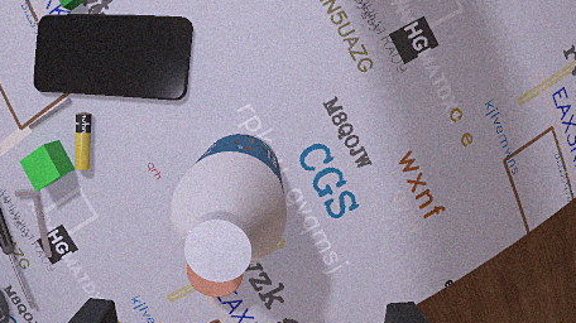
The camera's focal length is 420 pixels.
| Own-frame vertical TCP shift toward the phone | up |
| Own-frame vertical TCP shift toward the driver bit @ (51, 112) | up |
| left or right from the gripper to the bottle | left |
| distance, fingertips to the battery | 29 cm |
